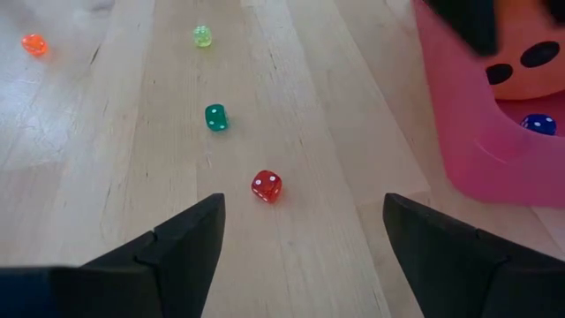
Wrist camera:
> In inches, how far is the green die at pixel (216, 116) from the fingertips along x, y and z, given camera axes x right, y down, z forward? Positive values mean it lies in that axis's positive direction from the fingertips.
-2.2, -1.9, 3.5
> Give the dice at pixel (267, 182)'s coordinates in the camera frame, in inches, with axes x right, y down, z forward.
-0.3, 0.5, 6.6
